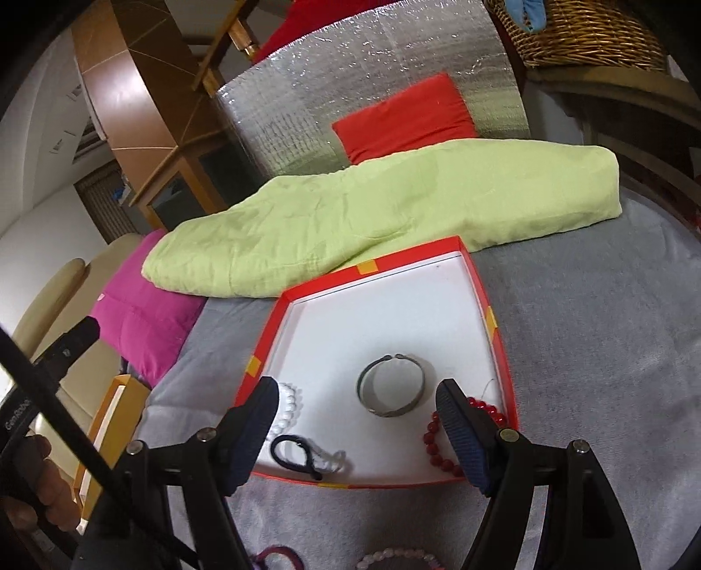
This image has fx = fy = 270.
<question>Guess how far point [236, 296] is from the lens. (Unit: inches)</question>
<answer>The camera is 17.4 inches from point [236, 296].</answer>
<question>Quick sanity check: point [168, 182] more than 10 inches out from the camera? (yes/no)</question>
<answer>yes</answer>
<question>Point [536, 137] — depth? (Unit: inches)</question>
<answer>23.9 inches, roughly.</answer>
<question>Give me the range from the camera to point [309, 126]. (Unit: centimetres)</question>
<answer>76.6 centimetres, roughly.</answer>
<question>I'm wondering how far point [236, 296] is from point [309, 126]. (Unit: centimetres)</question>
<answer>68.8 centimetres or so.</answer>
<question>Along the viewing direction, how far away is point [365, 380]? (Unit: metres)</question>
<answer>About 0.247 metres from the camera.</answer>
